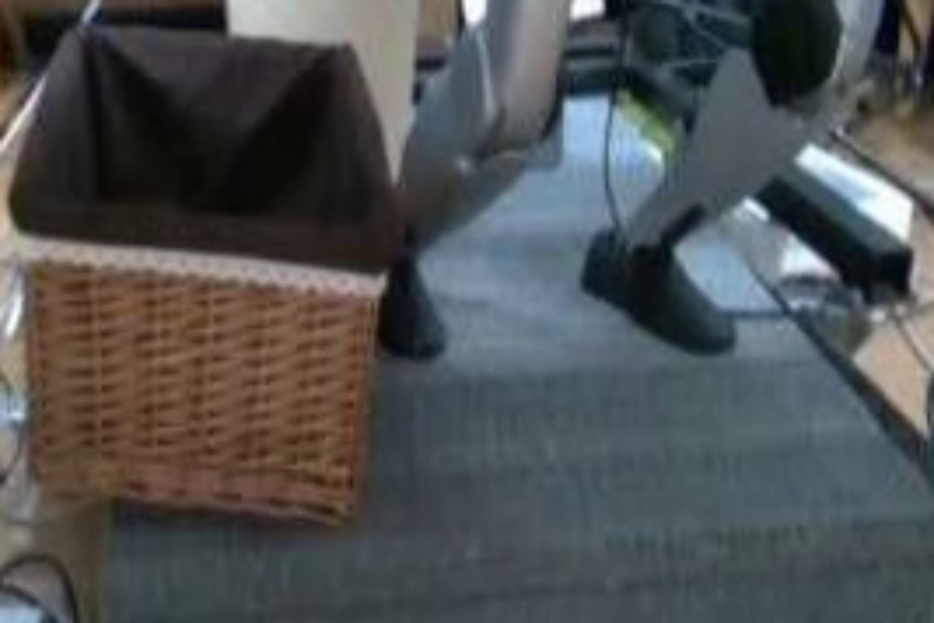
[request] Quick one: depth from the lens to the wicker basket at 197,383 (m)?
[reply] 0.968 meters
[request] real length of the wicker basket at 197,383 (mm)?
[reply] 288 millimeters
